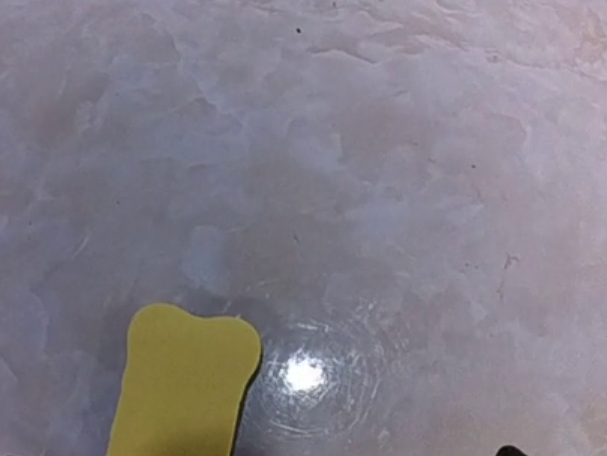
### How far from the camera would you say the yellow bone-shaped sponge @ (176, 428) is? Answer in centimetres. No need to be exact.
Roughly 14 cm.

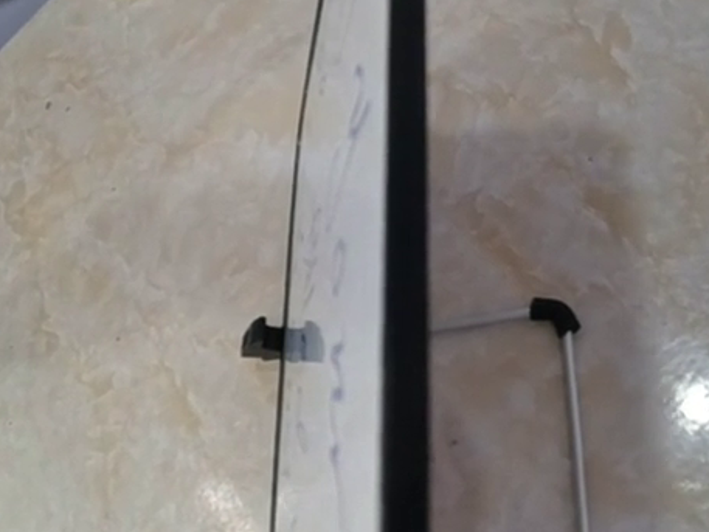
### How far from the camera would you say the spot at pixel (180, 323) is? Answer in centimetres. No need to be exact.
Roughly 47 cm.

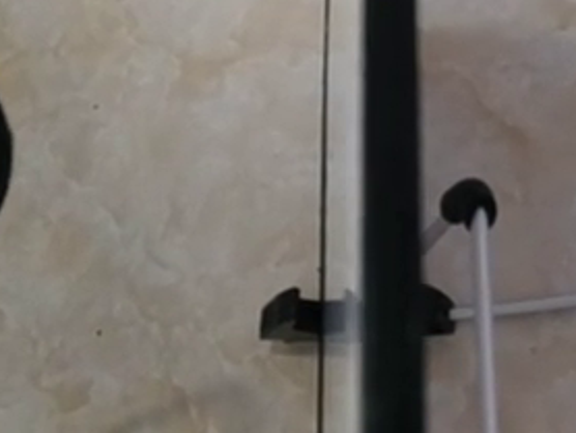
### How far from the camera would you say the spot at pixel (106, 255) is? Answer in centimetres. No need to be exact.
Roughly 48 cm.

